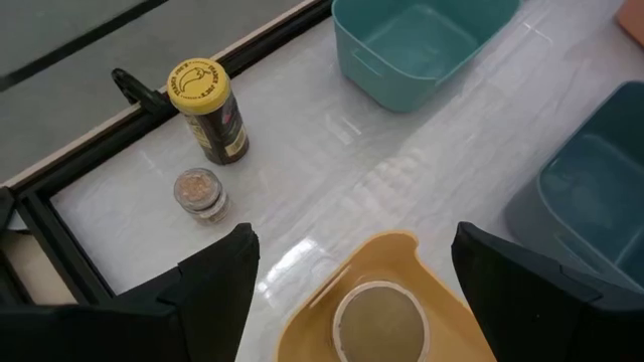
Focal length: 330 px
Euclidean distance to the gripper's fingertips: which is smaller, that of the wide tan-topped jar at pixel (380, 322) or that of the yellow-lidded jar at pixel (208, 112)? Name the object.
wide tan-topped jar
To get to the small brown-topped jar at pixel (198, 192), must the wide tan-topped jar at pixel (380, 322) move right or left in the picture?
left
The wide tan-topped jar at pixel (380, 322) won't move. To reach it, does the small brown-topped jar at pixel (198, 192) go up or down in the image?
down
